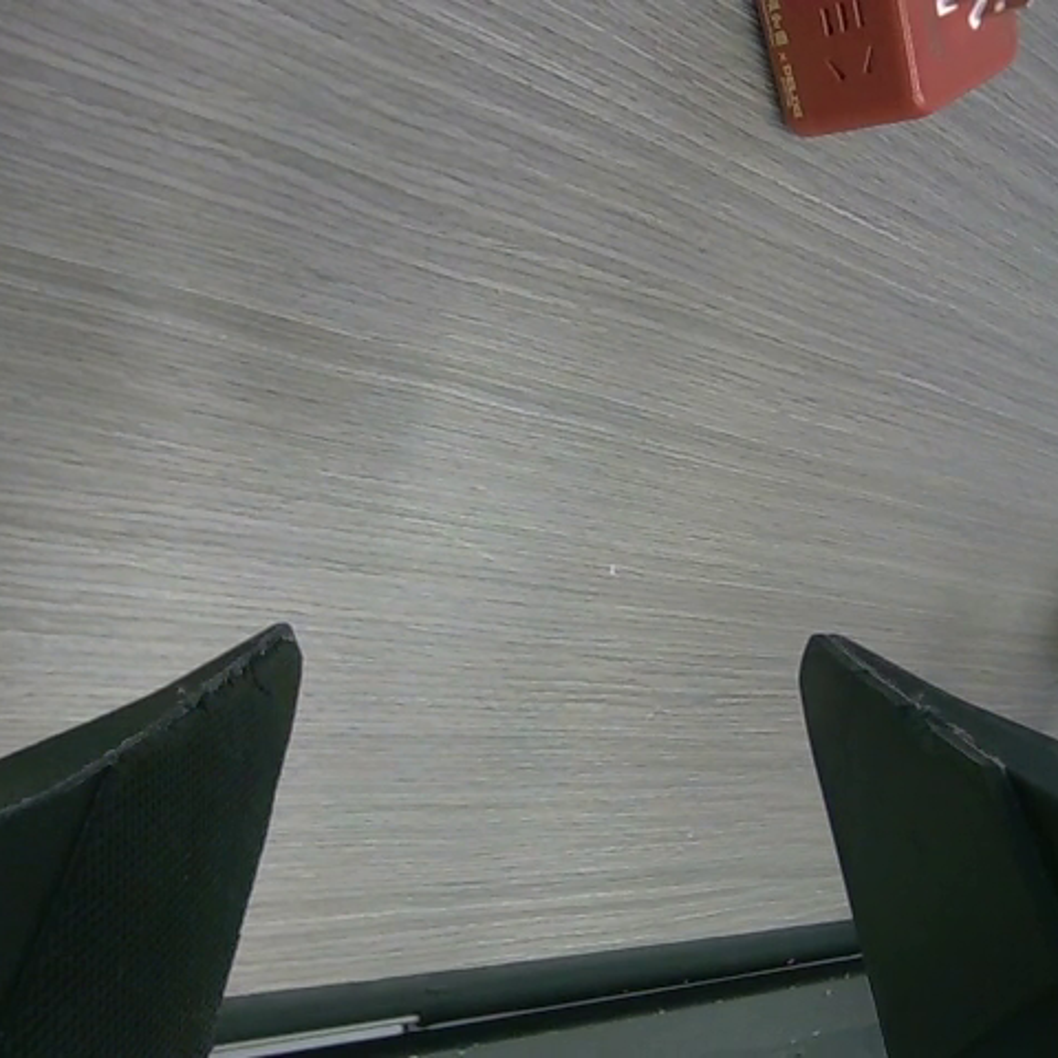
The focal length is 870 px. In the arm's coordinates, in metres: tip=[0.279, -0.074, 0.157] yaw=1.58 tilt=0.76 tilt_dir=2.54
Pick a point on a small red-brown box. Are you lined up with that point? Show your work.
Small red-brown box: at (856, 65)
Spot straight below the gripper: (337, 482)
Offset right in the image ~ 0.158 m
Offset up in the image ~ 0.127 m
Image right, in the arm's axes = (cos(yaw), sin(yaw)) = (cos(1.58), sin(1.58)) = (-0.009, 1.000)
Image up, in the arm's axes = (-sin(yaw), cos(yaw)) = (-1.000, -0.009)
Move = offset right * image right + offset up * image up = 0.158 * (-0.009, 1.000) + 0.127 * (-1.000, -0.009) = (-0.128, 0.157) m
Target = tip + move = (0.279, -0.074) + (-0.128, 0.157) = (0.151, 0.083) m
Length of the move = sqrt((-0.128)**2 + 0.157**2) = 0.203 m
Lined up (within 0.02 m)? 0.203 >= 0.02, so no
